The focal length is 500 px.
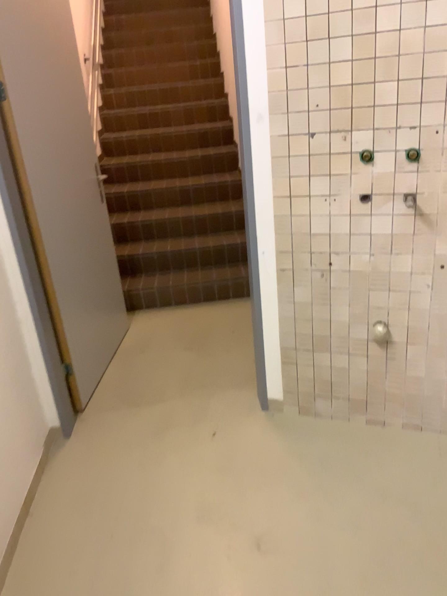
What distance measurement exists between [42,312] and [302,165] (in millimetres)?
1222

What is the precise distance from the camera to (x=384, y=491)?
6.11 feet

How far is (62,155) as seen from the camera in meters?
2.43

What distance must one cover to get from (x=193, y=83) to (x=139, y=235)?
1.88m

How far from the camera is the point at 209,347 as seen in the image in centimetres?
303

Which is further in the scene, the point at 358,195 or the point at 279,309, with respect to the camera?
the point at 279,309

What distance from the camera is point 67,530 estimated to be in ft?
5.95

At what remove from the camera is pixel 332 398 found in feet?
7.17

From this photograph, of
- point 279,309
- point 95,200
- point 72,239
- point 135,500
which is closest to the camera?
point 135,500

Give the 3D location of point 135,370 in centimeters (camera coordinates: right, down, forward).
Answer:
(-50, 45, 285)

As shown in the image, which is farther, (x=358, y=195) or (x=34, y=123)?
(x=34, y=123)

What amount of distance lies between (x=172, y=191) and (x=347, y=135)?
8.30 feet

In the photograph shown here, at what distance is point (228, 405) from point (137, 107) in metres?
3.28

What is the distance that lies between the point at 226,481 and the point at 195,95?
12.7 feet

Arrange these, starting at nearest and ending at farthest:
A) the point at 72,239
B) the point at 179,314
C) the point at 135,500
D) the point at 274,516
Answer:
the point at 274,516 → the point at 135,500 → the point at 72,239 → the point at 179,314

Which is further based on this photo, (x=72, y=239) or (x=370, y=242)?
(x=72, y=239)

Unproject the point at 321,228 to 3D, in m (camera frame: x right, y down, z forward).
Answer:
(0.38, -0.24, 1.90)

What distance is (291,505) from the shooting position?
6.03 ft

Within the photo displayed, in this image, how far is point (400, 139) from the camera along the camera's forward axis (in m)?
1.68

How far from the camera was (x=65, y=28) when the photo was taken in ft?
8.38

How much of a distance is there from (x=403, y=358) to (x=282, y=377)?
1.73 ft

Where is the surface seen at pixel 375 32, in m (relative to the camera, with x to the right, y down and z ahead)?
(0.49, -0.83, 1.59)

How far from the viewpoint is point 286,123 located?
1806mm
